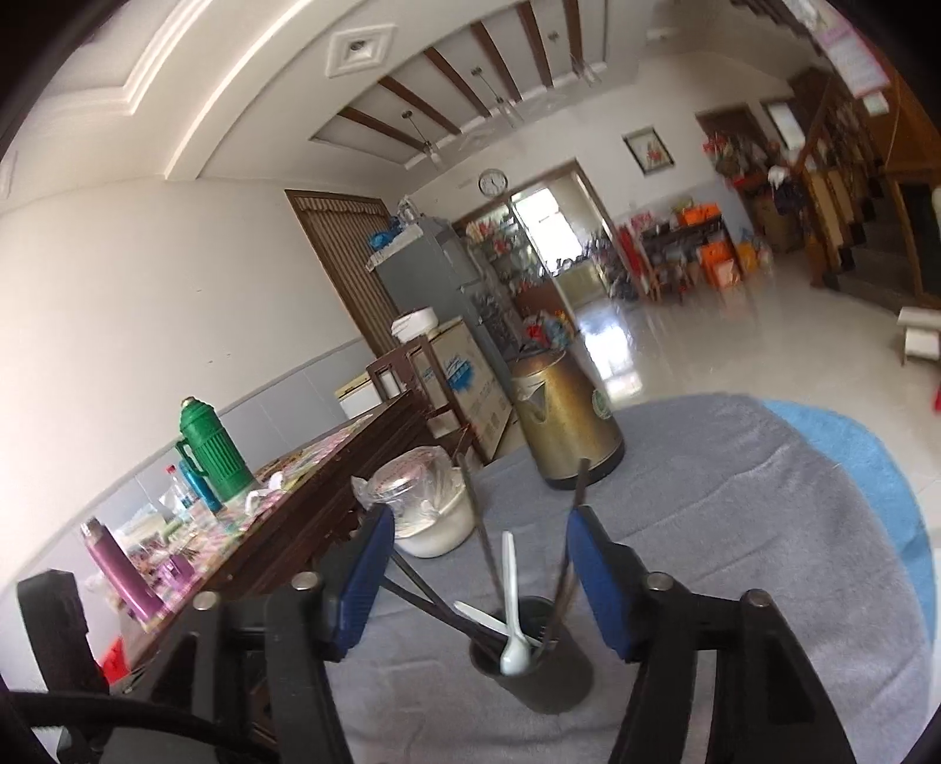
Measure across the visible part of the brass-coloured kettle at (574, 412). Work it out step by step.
Real size ≈ 14.2 cm
Edge pixels: (524, 433), (606, 400)
Size in pixels = √((606 - 524)² + (433 - 400)²) = 88 px
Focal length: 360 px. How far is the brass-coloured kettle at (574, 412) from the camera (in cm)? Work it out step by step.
Depth = focal length · real size / size in pixels = 360 · 14.2 / 88 = 58.1 cm
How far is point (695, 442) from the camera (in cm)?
48.8
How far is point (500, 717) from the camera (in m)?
0.26
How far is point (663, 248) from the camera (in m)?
3.31
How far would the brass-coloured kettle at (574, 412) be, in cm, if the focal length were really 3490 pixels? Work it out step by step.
Depth = focal length · real size / size in pixels = 3490 · 14.2 / 88 = 563.2 cm
